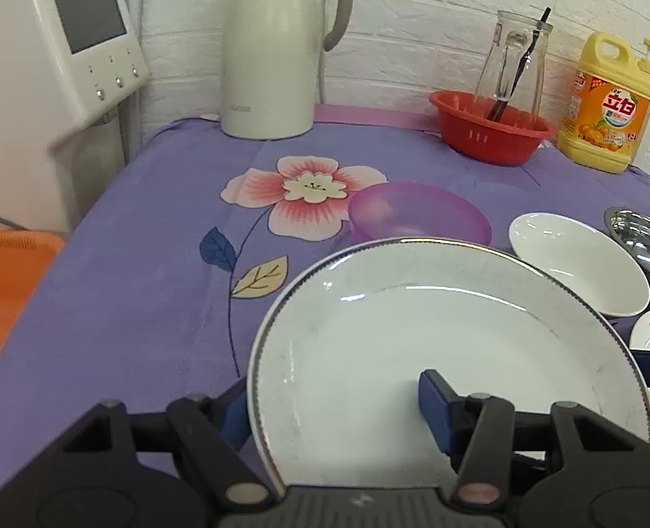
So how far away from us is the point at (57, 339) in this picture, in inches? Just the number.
8.2
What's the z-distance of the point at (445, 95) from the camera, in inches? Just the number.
20.6
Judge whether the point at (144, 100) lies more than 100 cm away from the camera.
Nope.
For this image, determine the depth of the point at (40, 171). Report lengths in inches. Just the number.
15.1
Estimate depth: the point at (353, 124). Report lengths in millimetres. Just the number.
548
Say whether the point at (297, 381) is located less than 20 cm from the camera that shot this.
Yep.
